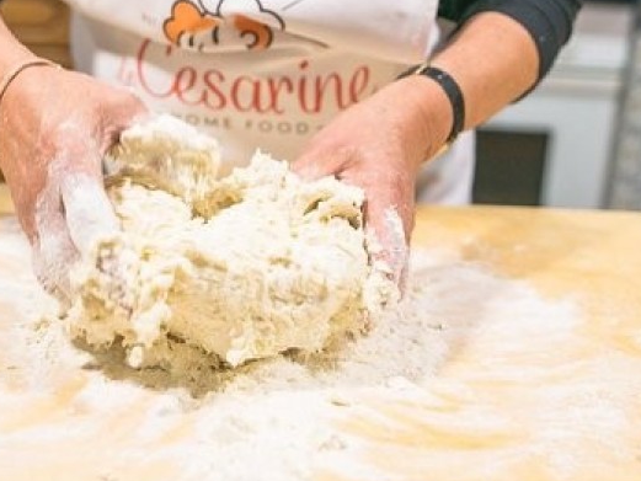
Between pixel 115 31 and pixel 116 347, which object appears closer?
pixel 116 347

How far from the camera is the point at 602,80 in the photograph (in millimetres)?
2279

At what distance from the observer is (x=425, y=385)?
2.62ft

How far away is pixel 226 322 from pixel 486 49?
481 millimetres

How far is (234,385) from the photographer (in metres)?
0.78

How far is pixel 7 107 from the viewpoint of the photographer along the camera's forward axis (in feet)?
2.90

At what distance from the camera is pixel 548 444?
721 mm

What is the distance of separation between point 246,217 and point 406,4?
1.25ft

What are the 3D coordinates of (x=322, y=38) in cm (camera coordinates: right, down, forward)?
(0, -21, 110)

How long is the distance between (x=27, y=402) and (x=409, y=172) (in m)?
0.38

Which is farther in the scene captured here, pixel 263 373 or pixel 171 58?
pixel 171 58

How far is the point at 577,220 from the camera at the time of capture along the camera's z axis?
1.19 metres

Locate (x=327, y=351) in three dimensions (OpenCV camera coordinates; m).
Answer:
(0.01, 0.09, 0.83)

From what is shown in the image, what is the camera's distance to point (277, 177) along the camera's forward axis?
0.89 metres

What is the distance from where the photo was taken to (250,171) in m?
0.90

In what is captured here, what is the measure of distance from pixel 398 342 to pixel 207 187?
0.67 ft

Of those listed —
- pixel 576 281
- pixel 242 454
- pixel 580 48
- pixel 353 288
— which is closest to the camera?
pixel 242 454

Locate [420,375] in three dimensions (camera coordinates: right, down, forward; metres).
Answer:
(0.08, 0.10, 0.81)

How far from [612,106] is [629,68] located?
91 mm

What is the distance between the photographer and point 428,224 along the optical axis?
115cm

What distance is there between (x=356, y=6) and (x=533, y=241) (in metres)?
0.31

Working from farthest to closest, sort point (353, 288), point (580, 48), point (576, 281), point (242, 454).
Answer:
point (580, 48)
point (576, 281)
point (353, 288)
point (242, 454)

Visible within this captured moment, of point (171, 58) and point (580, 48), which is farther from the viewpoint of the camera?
point (580, 48)
